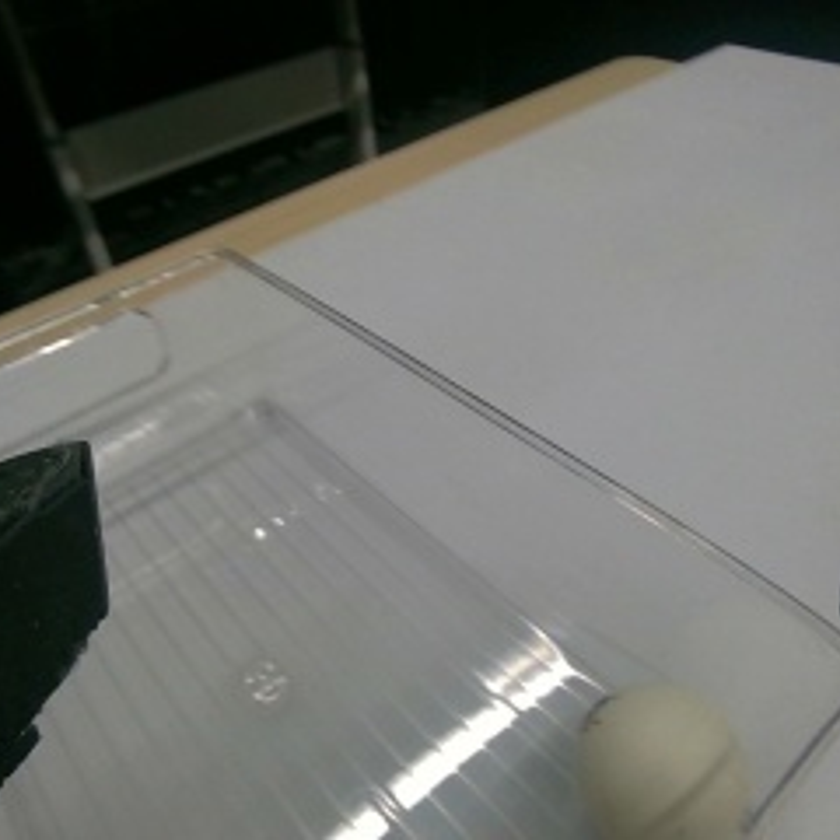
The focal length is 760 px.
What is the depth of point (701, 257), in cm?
42.1
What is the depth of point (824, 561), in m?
0.261
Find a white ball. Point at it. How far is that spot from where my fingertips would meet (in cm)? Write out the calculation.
Where the fingertips would meet: pixel (470, 470), depth ~ 11.4 cm
White ball: pixel (666, 789), depth ~ 16.8 cm
Forward = object depth - fingertip depth = 16.8 - 11.4 = 5.4 cm
Right of the fingertips ~ 4.8 cm
Down from the fingertips ~ 7.5 cm
Distance = sqrt(forward**2 + right**2 + down**2) = sqrt(5.4**2 + 4.8**2 + 7.5**2) = 10.4 cm
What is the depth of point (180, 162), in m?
1.914
